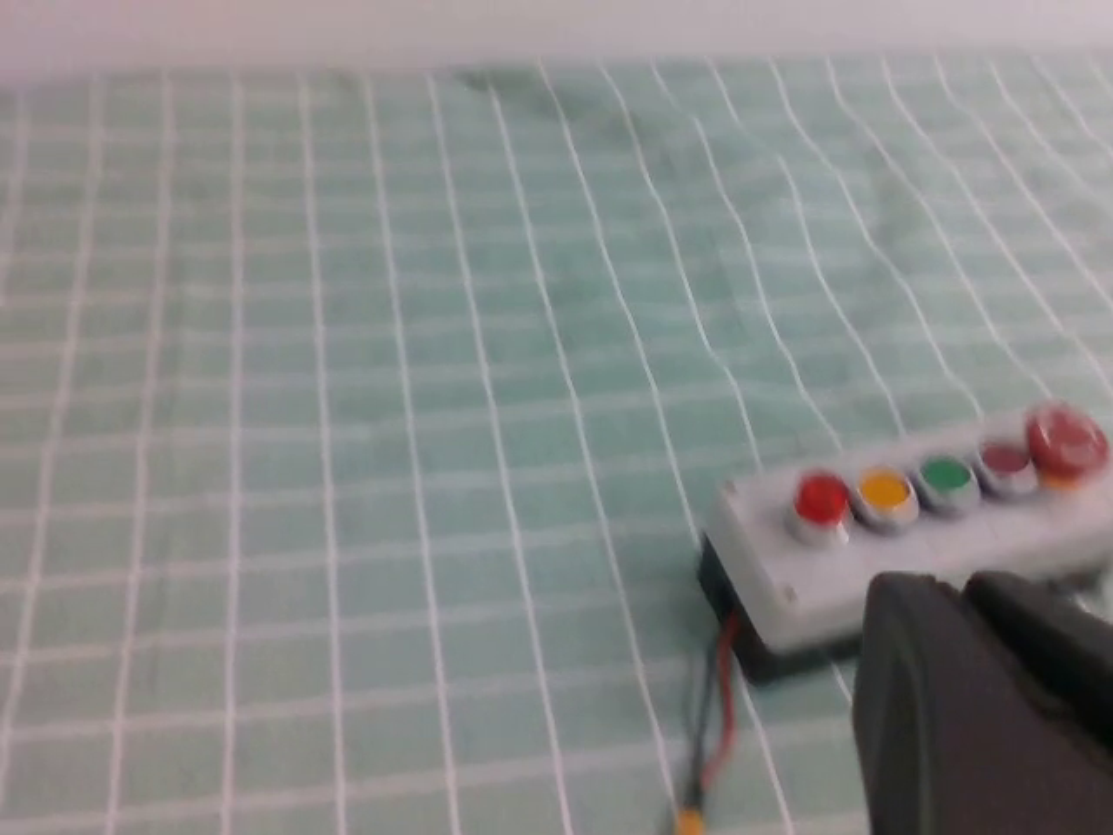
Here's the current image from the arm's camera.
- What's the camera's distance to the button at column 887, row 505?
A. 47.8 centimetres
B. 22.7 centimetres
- A. 47.8 centimetres
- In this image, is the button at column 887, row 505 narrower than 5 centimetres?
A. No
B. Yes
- B. Yes
